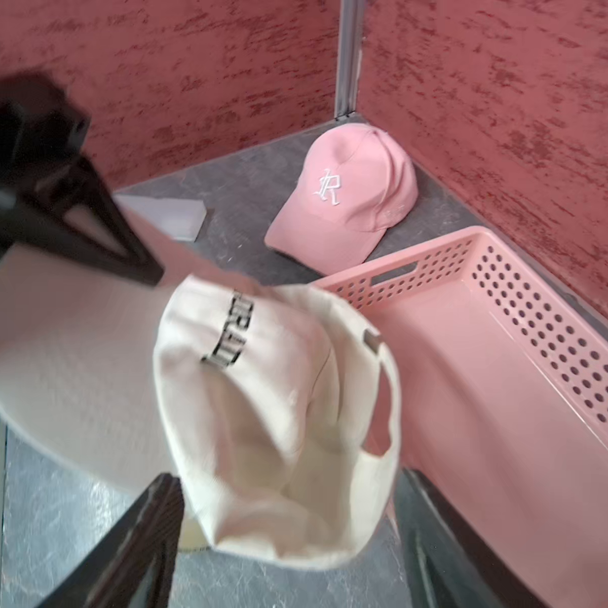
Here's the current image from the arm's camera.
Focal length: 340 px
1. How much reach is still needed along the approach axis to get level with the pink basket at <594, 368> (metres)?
0.212 metres
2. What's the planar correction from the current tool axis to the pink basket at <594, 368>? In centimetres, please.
right 30.4 centimetres, down 12.2 centimetres
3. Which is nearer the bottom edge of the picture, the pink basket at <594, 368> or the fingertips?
the fingertips
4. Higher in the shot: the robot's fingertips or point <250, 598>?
the robot's fingertips
